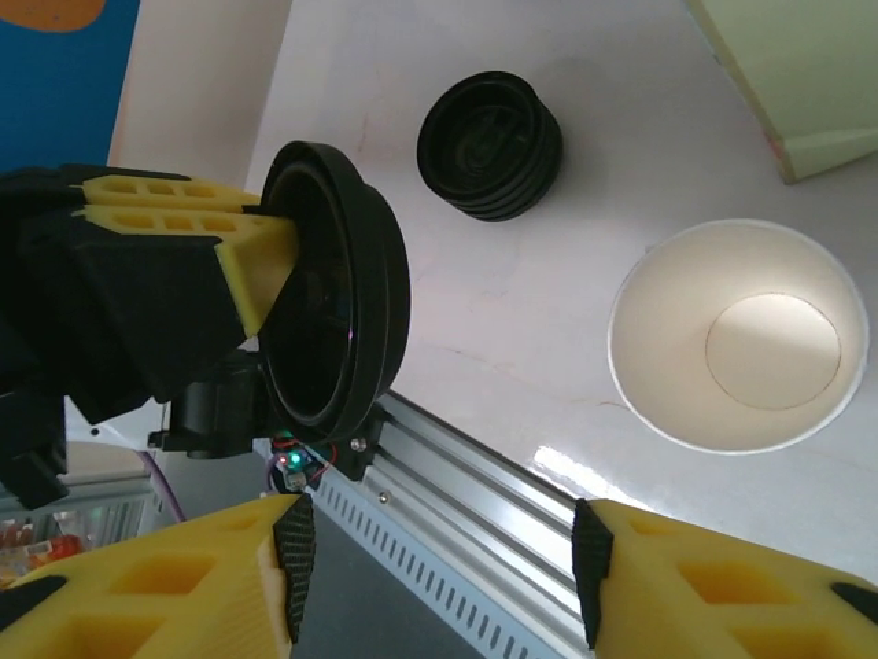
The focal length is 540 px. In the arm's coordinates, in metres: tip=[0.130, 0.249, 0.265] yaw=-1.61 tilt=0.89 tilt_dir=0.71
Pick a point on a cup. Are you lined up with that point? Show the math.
Cup: at (738, 339)
Where the gripper would land if lowered vertically: (745, 443)
Error right in the picture ≈ 0.000 m
Error up in the picture ≈ 0.056 m
Picture right, in the arm's axes = (cos(yaw), sin(yaw)) = (cos(-1.61), sin(-1.61)) = (-0.039, -0.999)
Picture up, in the arm's axes = (-sin(yaw), cos(yaw)) = (0.999, -0.039)
Move = error right × picture right + error up × picture up = 0.000 × (-0.039, -0.999) + 0.056 × (0.999, -0.039) = (0.056, -0.002) m
New position = tip + move = (0.130, 0.249) + (0.056, -0.002) = (0.186, 0.247) m
Distance to move = √(0.056² + (-0.002)²) = 0.056 m
Lined up (within 0.02 m)? 0.056 ≥ 0.02, so no
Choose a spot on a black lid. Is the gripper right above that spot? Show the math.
Black lid: at (489, 143)
Where the gripper would land if lowered vertically: (745, 443)
Error right in the picture ≈ -0.135 m
Error up in the picture ≈ 0.195 m
Picture right, in the arm's axes = (cos(yaw), sin(yaw)) = (cos(-1.61), sin(-1.61)) = (-0.039, -0.999)
Picture up, in the arm's axes = (-sin(yaw), cos(yaw)) = (0.999, -0.039)
Move = error right × picture right + error up × picture up = -0.135 × (-0.039, -0.999) + 0.195 × (0.999, -0.039) = (0.200, 0.127) m
New position = tip + move = (0.130, 0.249) + (0.200, 0.127) = (0.330, 0.376) m
Distance to move = √(0.200² + 0.127²) = 0.237 m
Lined up (within 0.02 m)? 0.237 ≥ 0.02, so no
